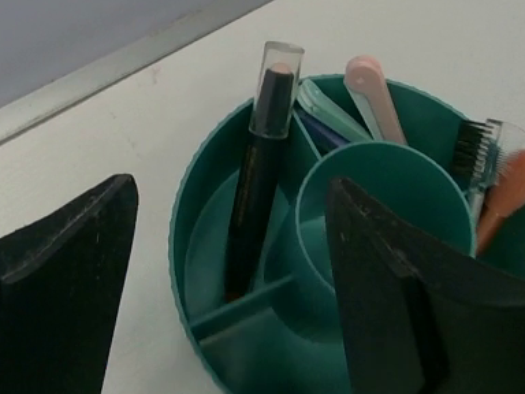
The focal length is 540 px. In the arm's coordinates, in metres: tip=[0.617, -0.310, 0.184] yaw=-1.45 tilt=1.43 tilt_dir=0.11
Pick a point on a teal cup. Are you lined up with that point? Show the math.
Teal cup: pixel (208, 261)
Going straight down, the gripper lands at: (212, 293)
Offset right in the picture ≈ -0.003 m
Offset up in the picture ≈ 0.015 m
Picture right, in the arm's axes = (cos(yaw), sin(yaw)) = (cos(-1.45), sin(-1.45)) = (0.121, -0.993)
Picture up, in the arm's axes = (-sin(yaw), cos(yaw)) = (0.993, 0.121)
Move = offset right × picture right + offset up × picture up = -0.003 × (0.121, -0.993) + 0.015 × (0.993, 0.121) = (0.015, 0.005) m
Goal = tip + move = (0.617, -0.310) + (0.015, 0.005) = (0.632, -0.305) m
Length of the move = √(0.015² + 0.005²) = 0.016 m
Lined up (within 0.02 m)? 0.016 < 0.02, so yes
